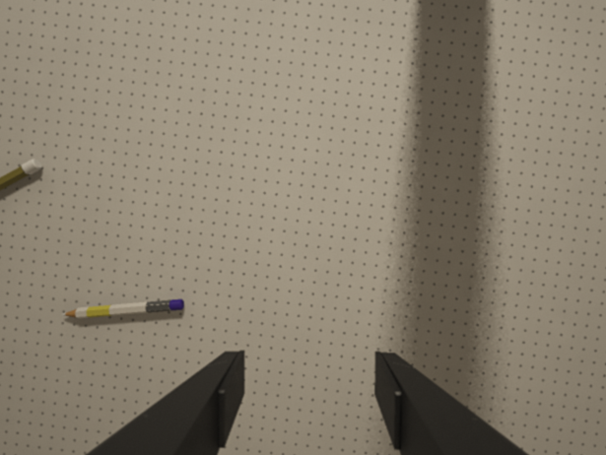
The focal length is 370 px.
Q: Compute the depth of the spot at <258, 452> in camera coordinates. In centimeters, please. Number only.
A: 32.3
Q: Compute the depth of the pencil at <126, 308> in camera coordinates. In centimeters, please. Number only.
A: 31.3
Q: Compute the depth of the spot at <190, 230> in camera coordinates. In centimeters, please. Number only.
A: 31.8
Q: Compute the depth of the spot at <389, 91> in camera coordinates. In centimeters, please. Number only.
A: 30.9
